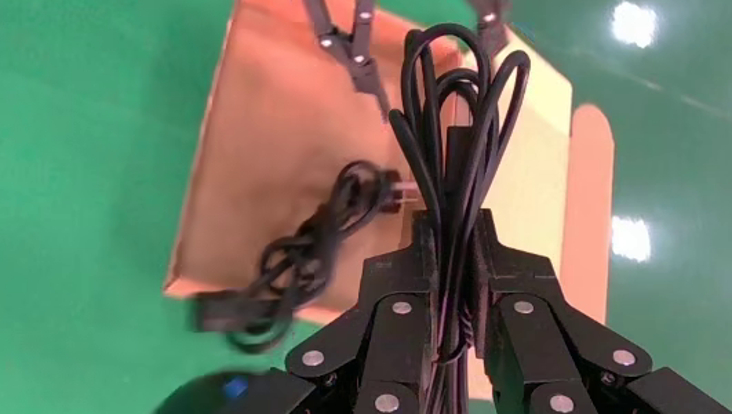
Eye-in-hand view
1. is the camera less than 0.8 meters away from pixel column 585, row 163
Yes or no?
Yes.
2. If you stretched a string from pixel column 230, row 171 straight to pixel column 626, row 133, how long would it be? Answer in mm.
434 millimeters.
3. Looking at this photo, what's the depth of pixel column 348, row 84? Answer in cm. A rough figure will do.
50 centimeters.
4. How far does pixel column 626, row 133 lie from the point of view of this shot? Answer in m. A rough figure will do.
0.64 meters.
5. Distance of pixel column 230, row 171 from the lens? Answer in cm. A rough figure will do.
45 centimeters.
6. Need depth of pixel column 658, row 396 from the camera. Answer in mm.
87 millimeters.
